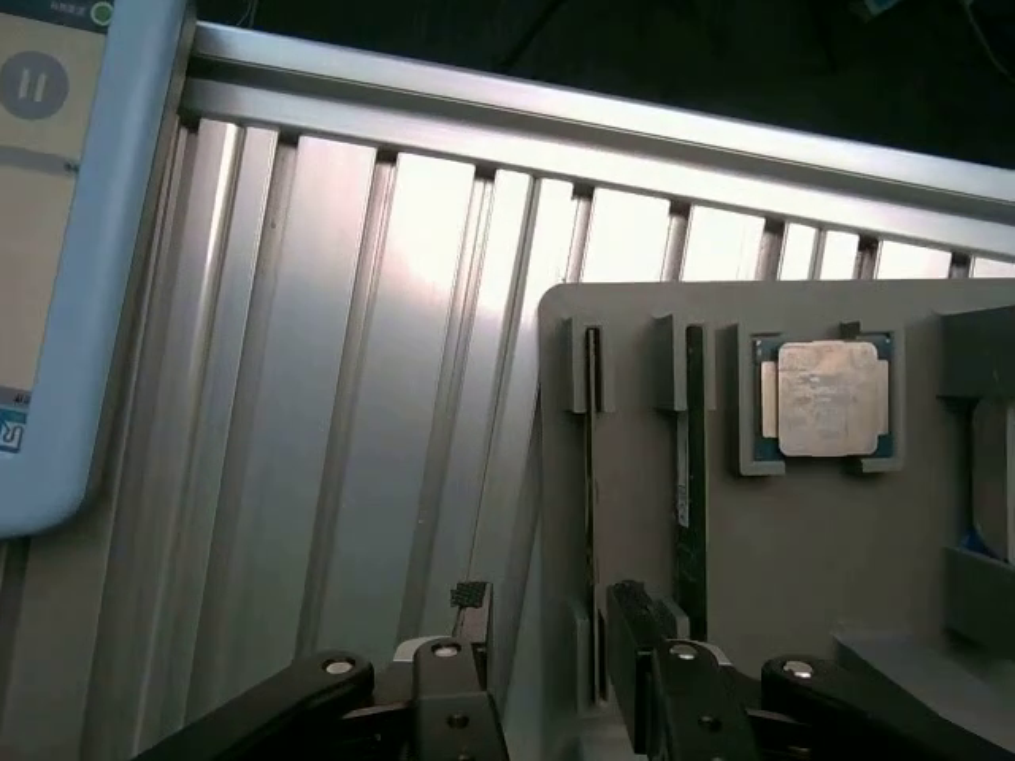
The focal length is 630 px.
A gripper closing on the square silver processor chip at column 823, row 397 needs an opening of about 1.7 inches.
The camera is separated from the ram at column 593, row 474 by 9.2 inches.
